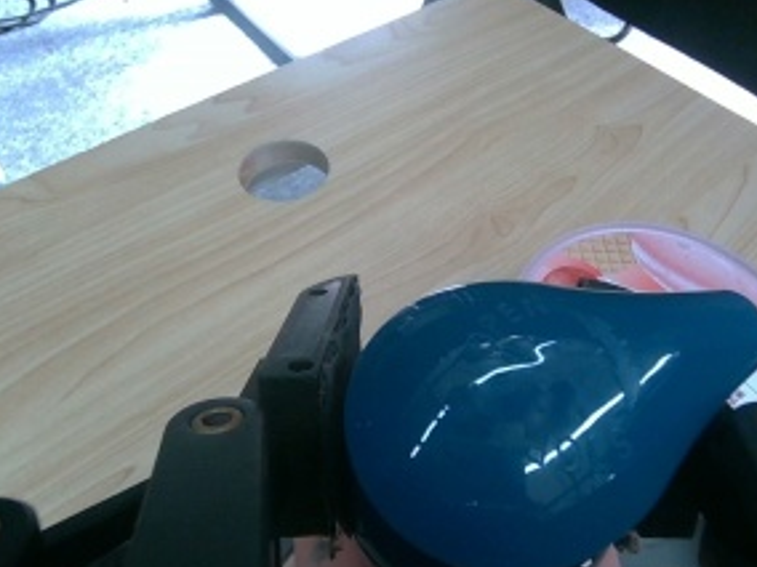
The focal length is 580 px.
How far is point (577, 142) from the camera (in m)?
0.341
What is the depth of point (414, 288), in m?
0.277
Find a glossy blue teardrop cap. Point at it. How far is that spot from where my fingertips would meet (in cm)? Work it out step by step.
Where the fingertips would meet: pixel (462, 345), depth ~ 11.4 cm
Glossy blue teardrop cap: pixel (537, 395), depth ~ 7.3 cm
Forward = object depth - fingertip depth = 7.3 - 11.4 = -4.1 cm
Right of the fingertips ~ 0.6 cm
Down from the fingertips ~ 0.4 cm
Straight-line distance = sqrt(forward**2 + right**2 + down**2) = sqrt((-4.1)**2 + 0.6**2 + 0.4**2) = 4.2 cm
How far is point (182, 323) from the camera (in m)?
0.263
